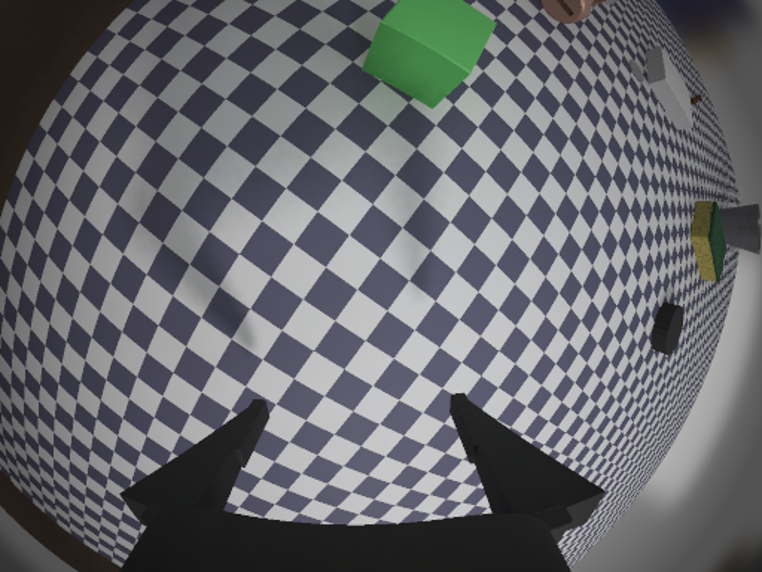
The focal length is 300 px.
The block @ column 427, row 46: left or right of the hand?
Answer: right
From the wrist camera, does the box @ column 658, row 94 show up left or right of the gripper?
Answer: right
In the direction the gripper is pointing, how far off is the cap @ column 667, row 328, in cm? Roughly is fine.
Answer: approx. 7 centimeters
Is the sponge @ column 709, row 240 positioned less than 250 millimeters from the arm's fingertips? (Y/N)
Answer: N
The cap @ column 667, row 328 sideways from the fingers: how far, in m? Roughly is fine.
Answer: 0.29 meters right
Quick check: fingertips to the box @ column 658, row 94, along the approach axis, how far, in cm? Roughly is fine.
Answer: approx. 10 centimeters
